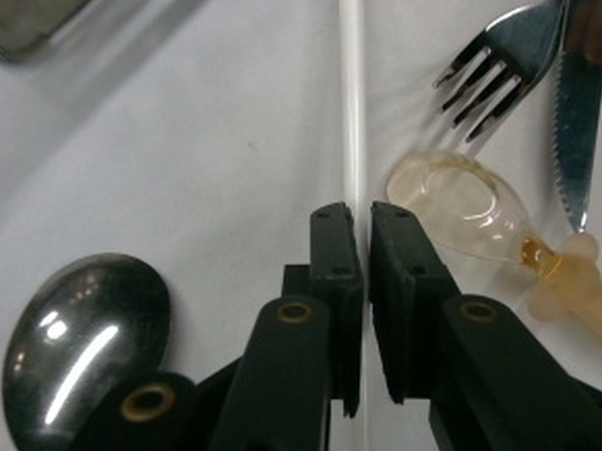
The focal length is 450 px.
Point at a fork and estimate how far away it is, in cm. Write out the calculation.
Position in the image: (509, 54)
Edge pixels: (480, 33), (535, 83)
Size in the image = sqrt((535 - 480)^2 + (83 - 33)^2) = 74 px
Actual size ≈ 2.4 cm
Distance = focal length * actual size / size in the image = 450 * 2.4 / 74 = 14.6 cm
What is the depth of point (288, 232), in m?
0.13
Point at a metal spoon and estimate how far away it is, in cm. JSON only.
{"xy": [92, 327], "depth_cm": 11.2}
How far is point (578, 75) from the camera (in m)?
0.14
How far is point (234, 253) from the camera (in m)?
0.13
